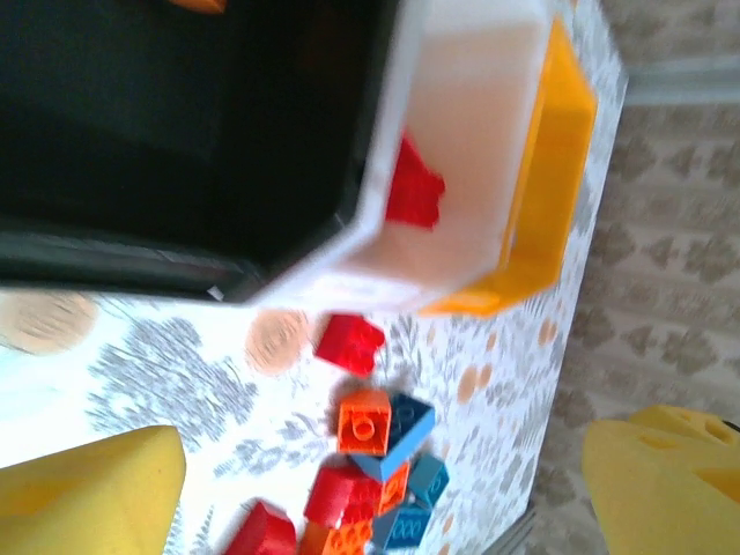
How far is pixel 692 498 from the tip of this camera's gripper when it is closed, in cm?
5.3

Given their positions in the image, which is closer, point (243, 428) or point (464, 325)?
point (243, 428)

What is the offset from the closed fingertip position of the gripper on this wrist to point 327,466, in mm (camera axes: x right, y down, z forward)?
(-32, 89, 200)

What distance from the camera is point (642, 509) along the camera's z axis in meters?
0.074

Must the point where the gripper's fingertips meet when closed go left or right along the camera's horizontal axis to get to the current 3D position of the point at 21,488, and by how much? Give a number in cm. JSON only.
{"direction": "left", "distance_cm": 5.7}

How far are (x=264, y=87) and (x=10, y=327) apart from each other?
123 millimetres

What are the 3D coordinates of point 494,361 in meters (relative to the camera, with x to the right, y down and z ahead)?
(0.131, 0.090, 0.488)

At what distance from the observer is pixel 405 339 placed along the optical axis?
338 mm

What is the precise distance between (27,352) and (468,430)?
16.15 inches

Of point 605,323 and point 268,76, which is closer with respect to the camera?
point 268,76

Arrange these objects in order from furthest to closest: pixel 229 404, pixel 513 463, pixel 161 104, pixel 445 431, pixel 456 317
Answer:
1. pixel 513 463
2. pixel 445 431
3. pixel 456 317
4. pixel 229 404
5. pixel 161 104

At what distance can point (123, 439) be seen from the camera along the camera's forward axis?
83 millimetres

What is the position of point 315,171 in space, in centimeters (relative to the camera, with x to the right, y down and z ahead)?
(-2.0, -3.7, 15.6)

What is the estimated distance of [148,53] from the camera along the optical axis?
160 millimetres

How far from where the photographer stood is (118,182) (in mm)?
161

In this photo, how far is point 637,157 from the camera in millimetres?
722

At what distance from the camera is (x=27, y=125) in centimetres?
13.7

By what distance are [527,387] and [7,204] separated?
59.0cm

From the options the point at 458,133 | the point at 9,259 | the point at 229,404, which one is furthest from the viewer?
the point at 458,133

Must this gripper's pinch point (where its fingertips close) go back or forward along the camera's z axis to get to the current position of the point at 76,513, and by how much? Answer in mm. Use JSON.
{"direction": "back", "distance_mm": 31}

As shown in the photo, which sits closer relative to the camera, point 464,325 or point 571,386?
point 464,325

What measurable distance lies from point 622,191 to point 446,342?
1.719 ft

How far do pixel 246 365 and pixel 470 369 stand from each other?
0.272 meters

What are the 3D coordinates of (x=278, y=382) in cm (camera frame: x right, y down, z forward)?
(-5.2, 5.7, 24.5)

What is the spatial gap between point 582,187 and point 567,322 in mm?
206

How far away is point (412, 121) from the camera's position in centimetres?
28.1

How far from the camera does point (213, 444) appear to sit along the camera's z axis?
220 millimetres
